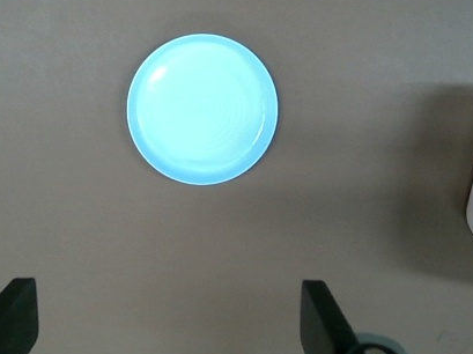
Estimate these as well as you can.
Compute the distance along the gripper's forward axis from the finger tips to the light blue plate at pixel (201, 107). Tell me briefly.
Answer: Around 16.0 inches to go.
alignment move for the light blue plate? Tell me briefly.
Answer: The move is 0.6 inches right and 2.5 inches up.
